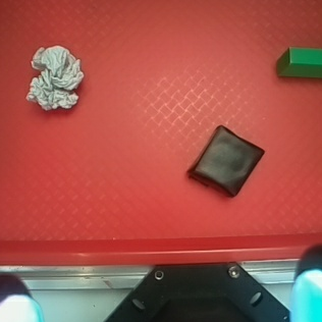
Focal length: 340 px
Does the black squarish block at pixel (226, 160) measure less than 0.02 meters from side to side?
no
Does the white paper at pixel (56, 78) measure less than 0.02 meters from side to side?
no
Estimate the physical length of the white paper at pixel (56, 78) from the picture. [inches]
I make the white paper at pixel (56, 78) about 2.0 inches.
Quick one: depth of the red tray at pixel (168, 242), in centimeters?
It's 28.1 centimeters away.
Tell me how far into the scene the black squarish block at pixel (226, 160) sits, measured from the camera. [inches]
10.8 inches from the camera.
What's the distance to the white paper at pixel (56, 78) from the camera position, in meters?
About 0.270 meters.
